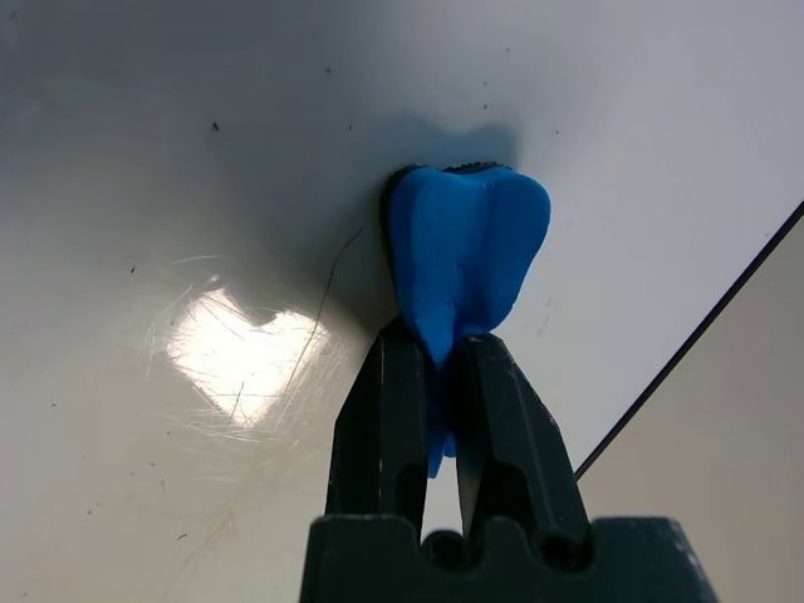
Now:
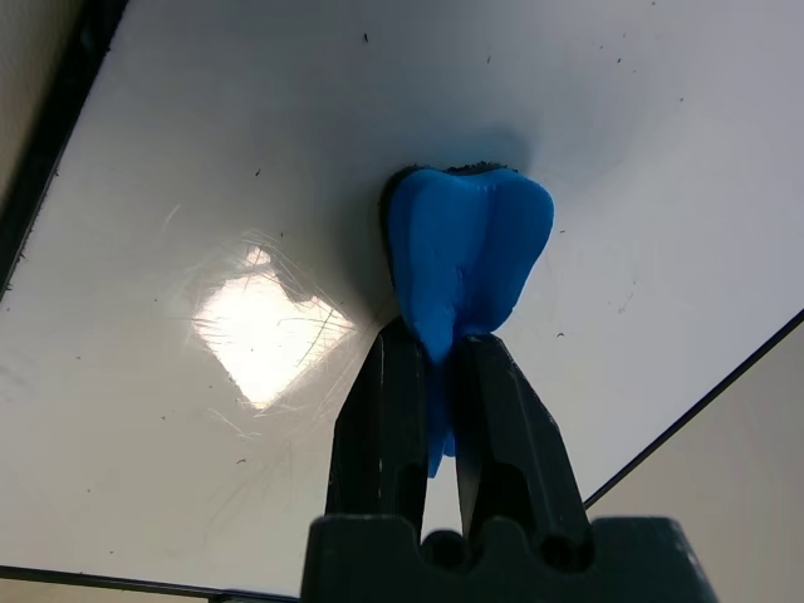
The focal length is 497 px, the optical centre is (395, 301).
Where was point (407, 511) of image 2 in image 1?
on the gripper
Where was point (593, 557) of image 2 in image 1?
on the gripper
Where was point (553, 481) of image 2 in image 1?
on the gripper
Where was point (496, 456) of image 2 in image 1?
on the gripper
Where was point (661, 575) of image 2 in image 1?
on the gripper
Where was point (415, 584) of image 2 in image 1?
on the gripper
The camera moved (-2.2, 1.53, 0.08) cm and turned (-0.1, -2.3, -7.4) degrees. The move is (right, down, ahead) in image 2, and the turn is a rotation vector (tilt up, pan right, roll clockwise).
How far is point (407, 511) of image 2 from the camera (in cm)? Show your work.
Same point in image 1: it moves with the camera, so can't triangulate
Depth ≈ 8.1 cm
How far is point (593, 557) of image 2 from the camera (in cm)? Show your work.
Same point in image 1: it moves with the camera, so can't triangulate
Depth ≈ 6.2 cm
